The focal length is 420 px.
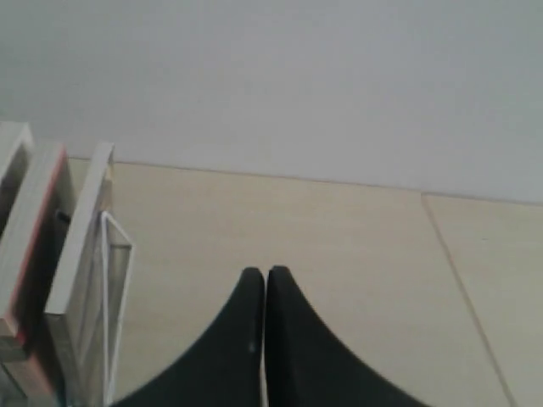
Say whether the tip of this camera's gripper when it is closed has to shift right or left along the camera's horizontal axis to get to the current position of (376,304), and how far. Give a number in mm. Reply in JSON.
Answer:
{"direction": "right", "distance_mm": 132}

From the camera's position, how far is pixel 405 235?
0.611 metres

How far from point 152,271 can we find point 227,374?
1.502 feet

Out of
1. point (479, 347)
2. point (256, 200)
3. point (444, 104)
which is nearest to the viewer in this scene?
point (479, 347)

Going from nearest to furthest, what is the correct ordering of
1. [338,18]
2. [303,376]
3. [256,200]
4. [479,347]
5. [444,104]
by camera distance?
[303,376]
[338,18]
[479,347]
[444,104]
[256,200]

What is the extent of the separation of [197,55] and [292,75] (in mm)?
115

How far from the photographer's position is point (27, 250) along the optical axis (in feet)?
0.871

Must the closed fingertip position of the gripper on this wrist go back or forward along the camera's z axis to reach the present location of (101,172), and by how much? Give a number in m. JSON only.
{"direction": "forward", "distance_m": 0.198}

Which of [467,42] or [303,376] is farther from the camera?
[467,42]

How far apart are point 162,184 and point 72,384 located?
1.029 feet

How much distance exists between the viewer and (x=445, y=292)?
0.550 m

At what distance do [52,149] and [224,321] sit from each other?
0.956 ft

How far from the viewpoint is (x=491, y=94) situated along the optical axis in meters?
0.542

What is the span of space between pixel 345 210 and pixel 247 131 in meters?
0.191

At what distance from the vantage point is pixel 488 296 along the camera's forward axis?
0.558m

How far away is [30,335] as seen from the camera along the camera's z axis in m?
0.274

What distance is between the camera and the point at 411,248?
1.951ft

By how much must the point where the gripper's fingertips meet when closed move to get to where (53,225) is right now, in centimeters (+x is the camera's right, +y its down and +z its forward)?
(-16.1, -0.3, 19.4)

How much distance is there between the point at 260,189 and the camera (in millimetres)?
625

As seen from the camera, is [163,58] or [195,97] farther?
[195,97]

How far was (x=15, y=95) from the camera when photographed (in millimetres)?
514

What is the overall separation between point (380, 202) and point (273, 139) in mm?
202

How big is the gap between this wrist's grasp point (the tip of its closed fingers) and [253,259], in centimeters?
42.0

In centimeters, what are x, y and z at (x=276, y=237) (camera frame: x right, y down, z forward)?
(0.8, 7.0, 56.7)

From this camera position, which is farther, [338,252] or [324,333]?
[338,252]

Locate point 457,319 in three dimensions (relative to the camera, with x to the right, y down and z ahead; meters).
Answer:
(0.233, 0.166, 0.525)

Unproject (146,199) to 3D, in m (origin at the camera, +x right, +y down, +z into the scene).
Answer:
(-0.169, 0.018, 0.573)
